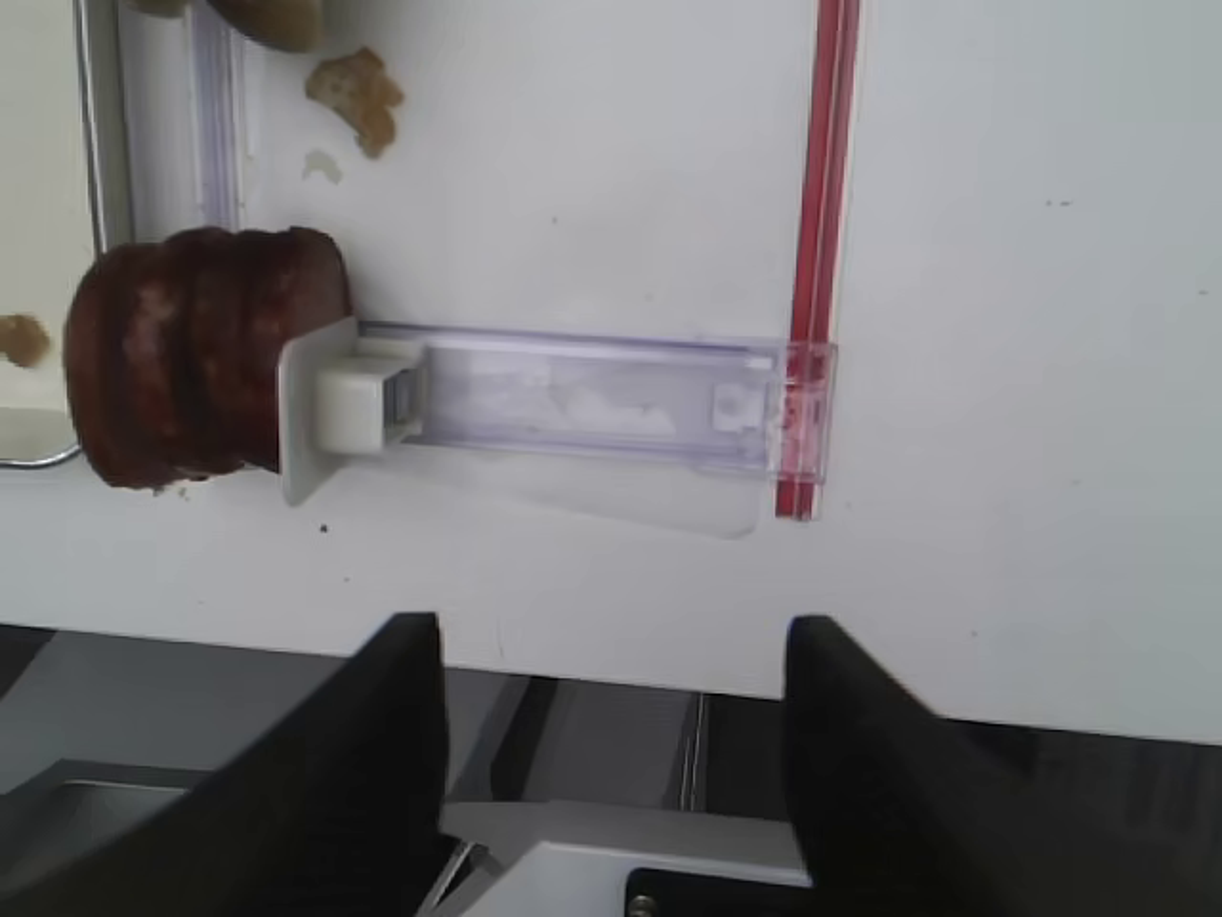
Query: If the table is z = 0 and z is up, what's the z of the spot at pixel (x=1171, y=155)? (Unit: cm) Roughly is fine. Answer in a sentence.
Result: Measured up from the table, the spot at pixel (x=1171, y=155) is at 0 centimeters.
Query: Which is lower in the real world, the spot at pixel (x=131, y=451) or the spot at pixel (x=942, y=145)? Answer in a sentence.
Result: The one that's lower is the spot at pixel (x=942, y=145).
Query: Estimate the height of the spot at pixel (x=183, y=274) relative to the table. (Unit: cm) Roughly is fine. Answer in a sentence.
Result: The spot at pixel (x=183, y=274) is 5 centimeters above the table.
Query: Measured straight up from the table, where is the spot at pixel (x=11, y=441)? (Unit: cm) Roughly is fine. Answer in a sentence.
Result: Relative to the table, the height of the spot at pixel (x=11, y=441) is 2 centimeters.
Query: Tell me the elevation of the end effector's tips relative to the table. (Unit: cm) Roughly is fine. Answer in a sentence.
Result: The tool tip's height over the table is 15 centimeters.
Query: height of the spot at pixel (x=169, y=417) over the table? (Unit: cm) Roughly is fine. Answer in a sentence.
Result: The spot at pixel (x=169, y=417) is 6 centimeters above the table.
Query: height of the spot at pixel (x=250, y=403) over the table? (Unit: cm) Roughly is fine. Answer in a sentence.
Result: Measured up from the table, the spot at pixel (x=250, y=403) is at 6 centimeters.
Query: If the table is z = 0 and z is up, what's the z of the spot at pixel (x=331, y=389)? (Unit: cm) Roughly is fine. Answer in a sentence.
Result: Measured up from the table, the spot at pixel (x=331, y=389) is at 5 centimeters.
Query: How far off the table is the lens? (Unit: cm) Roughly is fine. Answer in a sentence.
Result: The lens's height over the table is 25 centimeters.
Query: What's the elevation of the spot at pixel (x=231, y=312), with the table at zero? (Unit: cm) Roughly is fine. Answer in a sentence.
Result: Relative to the table, the height of the spot at pixel (x=231, y=312) is 5 centimeters.
